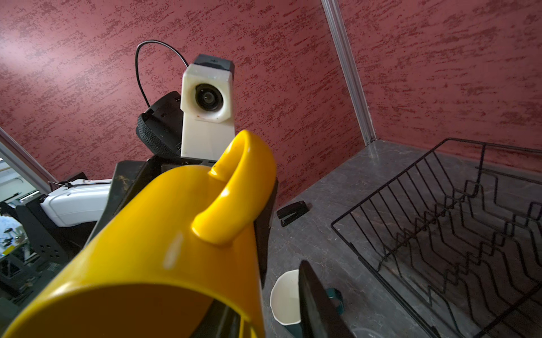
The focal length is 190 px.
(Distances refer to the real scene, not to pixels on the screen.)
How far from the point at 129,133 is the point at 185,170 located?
2.097ft

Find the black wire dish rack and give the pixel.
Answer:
(440,204)

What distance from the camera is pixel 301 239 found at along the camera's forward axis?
0.559m

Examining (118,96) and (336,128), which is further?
(336,128)

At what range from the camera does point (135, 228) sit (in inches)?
2.51

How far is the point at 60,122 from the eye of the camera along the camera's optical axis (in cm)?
53.9

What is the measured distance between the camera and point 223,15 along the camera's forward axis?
573mm

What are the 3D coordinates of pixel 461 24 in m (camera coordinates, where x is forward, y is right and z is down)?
(0.389, 0.398, -0.271)

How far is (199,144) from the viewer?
0.165 meters

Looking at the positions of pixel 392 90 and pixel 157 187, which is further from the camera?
pixel 392 90

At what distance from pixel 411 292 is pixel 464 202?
0.760 ft

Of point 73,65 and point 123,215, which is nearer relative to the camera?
point 123,215

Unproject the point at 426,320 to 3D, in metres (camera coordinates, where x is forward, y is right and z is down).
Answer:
(0.304, 0.255, 0.233)

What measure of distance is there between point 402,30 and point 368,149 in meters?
0.367

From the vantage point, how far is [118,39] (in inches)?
20.55

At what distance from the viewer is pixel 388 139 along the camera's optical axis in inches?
29.78

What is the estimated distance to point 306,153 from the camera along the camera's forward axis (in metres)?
0.777

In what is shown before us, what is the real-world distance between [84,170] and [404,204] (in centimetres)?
92.5
